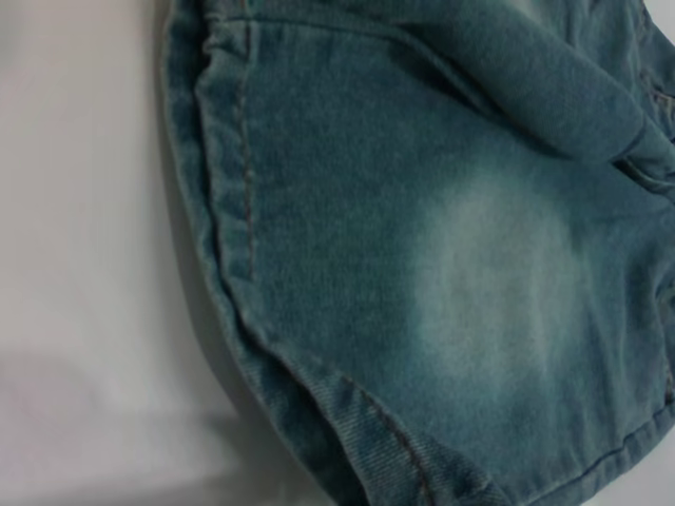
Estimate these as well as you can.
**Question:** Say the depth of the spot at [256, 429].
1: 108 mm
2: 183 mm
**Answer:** 2

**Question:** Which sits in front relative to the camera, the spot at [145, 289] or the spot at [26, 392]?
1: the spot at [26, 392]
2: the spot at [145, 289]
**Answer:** 1

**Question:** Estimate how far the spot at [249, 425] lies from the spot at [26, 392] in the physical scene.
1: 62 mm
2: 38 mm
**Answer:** 1

